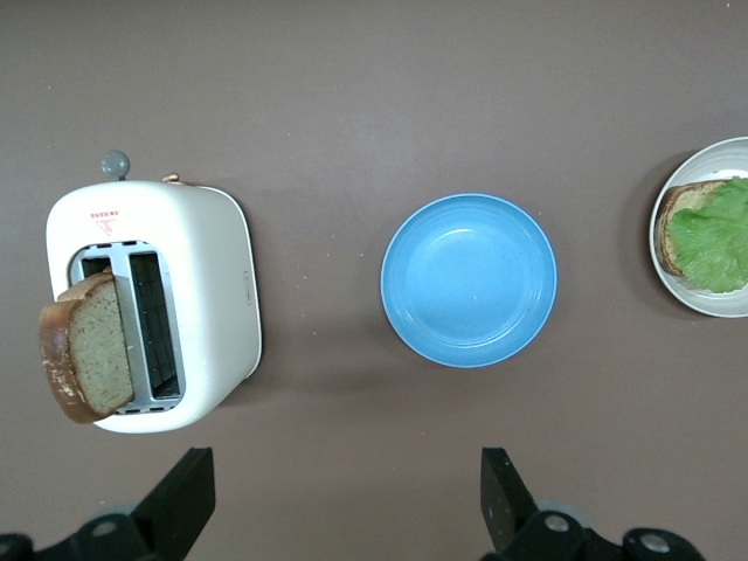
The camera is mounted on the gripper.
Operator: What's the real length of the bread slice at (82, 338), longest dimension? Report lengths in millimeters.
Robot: My estimate is 104mm.
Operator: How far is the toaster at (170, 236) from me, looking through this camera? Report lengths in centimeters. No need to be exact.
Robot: About 38cm from the camera.
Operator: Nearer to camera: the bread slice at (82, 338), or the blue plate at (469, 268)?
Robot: That's the bread slice.
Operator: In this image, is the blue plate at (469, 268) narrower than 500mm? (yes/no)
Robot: Yes.
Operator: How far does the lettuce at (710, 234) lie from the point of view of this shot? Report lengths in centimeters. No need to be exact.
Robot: I'd say 49cm.
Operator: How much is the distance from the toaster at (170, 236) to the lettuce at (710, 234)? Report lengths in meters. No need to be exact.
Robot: Roughly 0.55m in a straight line.
